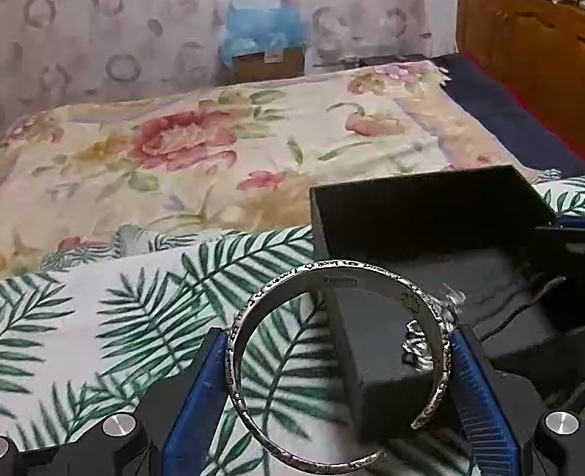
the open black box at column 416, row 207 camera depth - 25.9 centimeters.
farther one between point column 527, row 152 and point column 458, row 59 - Point column 458, row 59.
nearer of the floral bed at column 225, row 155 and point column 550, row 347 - Point column 550, row 347.
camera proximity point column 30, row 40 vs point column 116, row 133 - Point column 116, row 133.
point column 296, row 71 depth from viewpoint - 175.5 centimeters.
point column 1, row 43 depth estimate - 157.6 centimeters.
